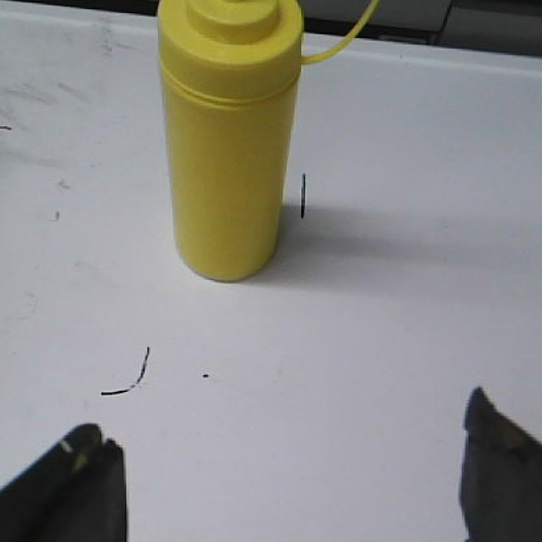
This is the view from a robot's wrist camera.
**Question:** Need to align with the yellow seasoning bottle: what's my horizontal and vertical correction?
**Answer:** Approximately 0.9 inches left and 2.8 inches up.

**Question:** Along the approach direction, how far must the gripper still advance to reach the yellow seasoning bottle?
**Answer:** Approximately 6.9 inches.

